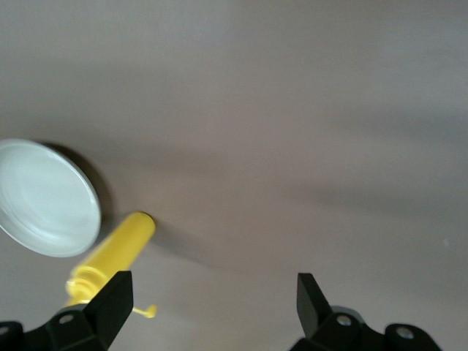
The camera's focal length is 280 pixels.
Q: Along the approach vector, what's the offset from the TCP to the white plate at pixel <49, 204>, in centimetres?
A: 29.1
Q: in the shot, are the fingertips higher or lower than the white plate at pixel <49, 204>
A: lower
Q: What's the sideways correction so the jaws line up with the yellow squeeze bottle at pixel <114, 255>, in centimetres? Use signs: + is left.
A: 13.4
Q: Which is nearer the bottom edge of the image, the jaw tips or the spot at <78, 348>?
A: the spot at <78, 348>
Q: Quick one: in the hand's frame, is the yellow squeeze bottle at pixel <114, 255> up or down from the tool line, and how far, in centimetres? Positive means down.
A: 5.5
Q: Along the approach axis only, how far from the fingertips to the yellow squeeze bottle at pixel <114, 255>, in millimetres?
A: 171
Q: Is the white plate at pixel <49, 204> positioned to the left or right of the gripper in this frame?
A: left
